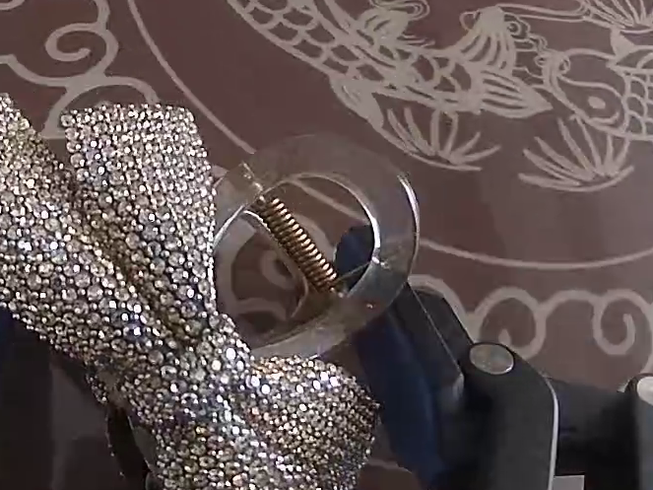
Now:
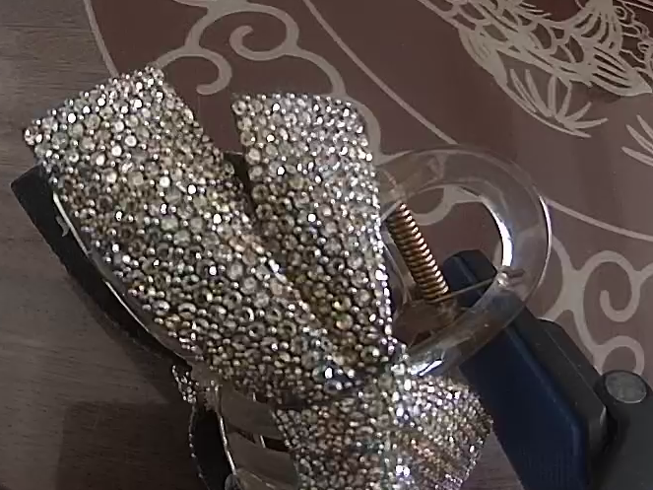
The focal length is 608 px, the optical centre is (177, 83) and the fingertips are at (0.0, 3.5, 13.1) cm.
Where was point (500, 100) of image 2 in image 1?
[377, 144]
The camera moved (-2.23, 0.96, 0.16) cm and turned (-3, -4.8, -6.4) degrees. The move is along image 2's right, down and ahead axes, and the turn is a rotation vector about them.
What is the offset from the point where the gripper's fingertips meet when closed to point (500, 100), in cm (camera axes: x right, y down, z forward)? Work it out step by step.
Match in image 1: (377, 144)
Lens distortion: too large to triangulate
Depth ≈ 13.7 cm
Right of the camera ≈ 8.1 cm
Down from the camera ≈ 0.4 cm
Offset = (right, down, depth) - fingertips = (8.1, 0.4, 13.7) - (0.0, 3.5, 13.1) = (8.1, -3.1, 0.6) cm
Between the fingers? no
